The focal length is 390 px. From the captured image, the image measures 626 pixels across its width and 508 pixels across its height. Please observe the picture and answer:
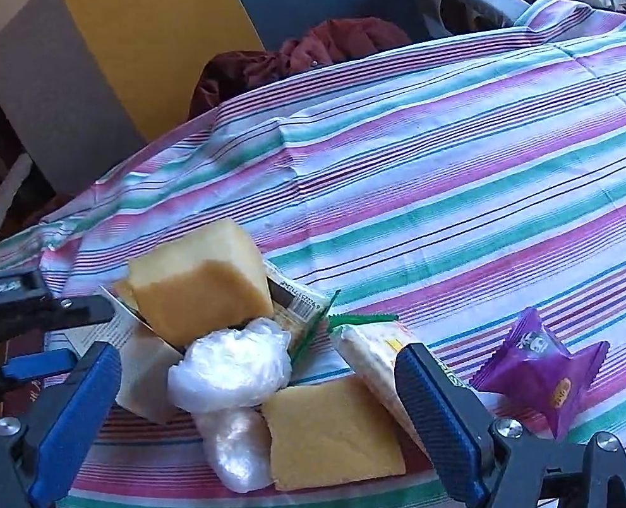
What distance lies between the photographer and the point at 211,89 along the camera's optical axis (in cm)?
57.6

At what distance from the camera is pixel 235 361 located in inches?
7.20

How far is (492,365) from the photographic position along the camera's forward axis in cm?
18.1

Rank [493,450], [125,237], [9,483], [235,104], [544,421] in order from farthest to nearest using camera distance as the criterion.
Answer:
[235,104], [125,237], [544,421], [493,450], [9,483]

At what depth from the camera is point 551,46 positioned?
13.27 inches

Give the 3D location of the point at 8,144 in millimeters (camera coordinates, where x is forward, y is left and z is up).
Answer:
(922, 960, 347)

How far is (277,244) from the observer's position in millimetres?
305

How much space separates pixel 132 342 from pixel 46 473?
0.590ft

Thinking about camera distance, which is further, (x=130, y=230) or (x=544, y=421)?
(x=130, y=230)

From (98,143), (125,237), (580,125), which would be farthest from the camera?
(98,143)

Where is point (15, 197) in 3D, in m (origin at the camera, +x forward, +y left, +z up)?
(0.841, 0.821, 0.152)

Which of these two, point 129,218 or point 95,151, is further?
point 95,151

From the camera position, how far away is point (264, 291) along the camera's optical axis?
8.98 inches

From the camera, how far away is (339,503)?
178 millimetres

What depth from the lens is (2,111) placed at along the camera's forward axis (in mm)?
859

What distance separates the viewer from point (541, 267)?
21.9cm

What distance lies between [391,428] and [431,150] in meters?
0.22

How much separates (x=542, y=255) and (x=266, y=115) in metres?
0.30

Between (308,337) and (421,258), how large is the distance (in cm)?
9.2

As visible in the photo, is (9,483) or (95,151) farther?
(95,151)

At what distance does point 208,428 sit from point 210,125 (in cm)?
36.4

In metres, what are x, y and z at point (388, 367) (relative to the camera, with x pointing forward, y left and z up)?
(0.177, -0.037, -0.054)

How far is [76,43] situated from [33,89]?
0.660 ft
